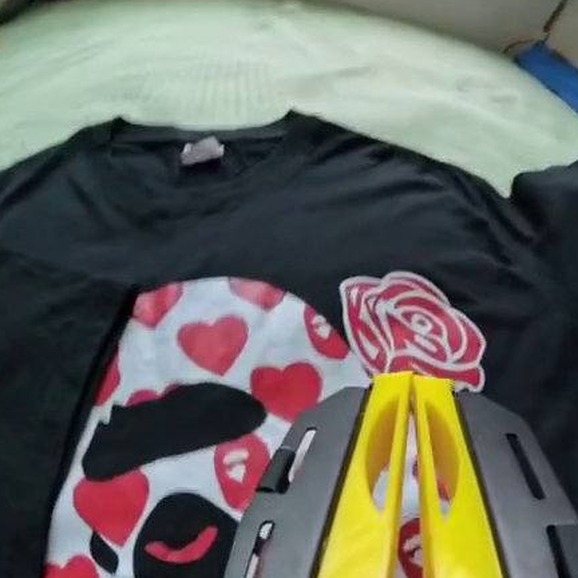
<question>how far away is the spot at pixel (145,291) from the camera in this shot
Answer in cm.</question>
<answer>23.2 cm</answer>
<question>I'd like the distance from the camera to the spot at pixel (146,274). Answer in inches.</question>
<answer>9.5 in</answer>
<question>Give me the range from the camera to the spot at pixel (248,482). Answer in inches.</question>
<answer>6.6 in</answer>
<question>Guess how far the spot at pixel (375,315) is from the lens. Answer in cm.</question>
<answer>24.0 cm</answer>
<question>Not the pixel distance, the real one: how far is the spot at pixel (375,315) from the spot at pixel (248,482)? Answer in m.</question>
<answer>0.131 m</answer>
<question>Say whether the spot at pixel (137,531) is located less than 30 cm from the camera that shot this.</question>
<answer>yes</answer>
